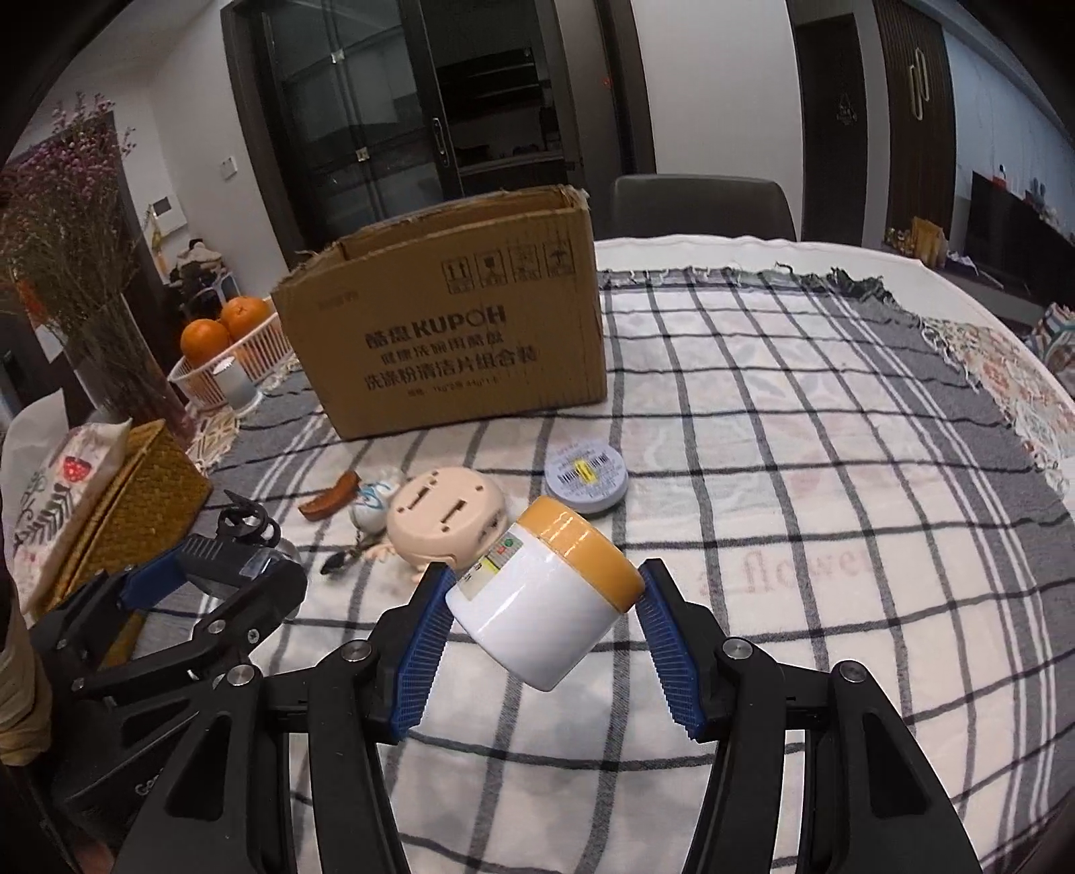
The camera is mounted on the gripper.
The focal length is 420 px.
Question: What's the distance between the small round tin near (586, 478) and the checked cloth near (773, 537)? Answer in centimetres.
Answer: 11.7 centimetres

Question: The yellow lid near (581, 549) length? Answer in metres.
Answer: 0.035 metres

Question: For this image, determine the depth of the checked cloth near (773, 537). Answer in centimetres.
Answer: 21.1 centimetres

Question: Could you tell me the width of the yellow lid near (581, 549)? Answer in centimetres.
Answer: 1.0 centimetres

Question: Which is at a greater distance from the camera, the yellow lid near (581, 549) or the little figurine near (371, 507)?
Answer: the little figurine

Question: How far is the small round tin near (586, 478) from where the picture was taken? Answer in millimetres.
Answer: 242 millimetres

